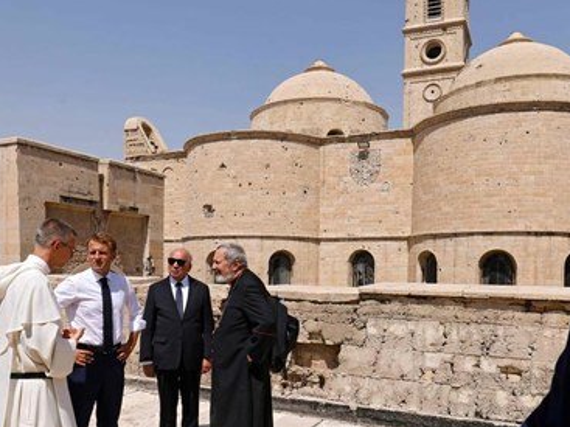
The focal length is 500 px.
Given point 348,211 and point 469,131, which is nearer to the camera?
point 469,131

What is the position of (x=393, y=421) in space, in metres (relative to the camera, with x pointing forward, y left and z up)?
(4.87, -1.09, -2.09)

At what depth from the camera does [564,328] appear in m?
4.31

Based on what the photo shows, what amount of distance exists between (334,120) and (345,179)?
6457 mm

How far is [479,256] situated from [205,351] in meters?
16.2

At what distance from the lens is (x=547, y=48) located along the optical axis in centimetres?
2324

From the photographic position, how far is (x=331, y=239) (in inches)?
931

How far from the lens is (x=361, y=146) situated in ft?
76.8

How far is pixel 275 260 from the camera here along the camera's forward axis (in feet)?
76.3

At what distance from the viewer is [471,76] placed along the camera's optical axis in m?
23.3

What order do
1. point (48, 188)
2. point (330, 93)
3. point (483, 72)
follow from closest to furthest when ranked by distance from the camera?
point (48, 188) → point (483, 72) → point (330, 93)

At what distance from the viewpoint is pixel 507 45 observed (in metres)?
24.0

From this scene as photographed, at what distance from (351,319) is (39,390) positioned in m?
3.15

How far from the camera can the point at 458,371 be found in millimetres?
4725

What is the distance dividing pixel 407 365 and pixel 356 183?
1891cm

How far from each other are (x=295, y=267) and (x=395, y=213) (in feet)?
17.0

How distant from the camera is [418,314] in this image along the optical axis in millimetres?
4903

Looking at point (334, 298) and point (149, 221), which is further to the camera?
point (149, 221)

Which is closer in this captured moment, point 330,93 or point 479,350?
point 479,350

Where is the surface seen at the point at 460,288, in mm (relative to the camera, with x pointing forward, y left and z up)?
(4794, -1714, -731)

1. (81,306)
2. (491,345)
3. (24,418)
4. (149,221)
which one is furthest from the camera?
(149,221)

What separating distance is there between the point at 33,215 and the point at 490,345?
39.5ft

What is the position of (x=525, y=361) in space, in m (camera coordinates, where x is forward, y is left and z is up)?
(4.48, -2.22, -1.36)
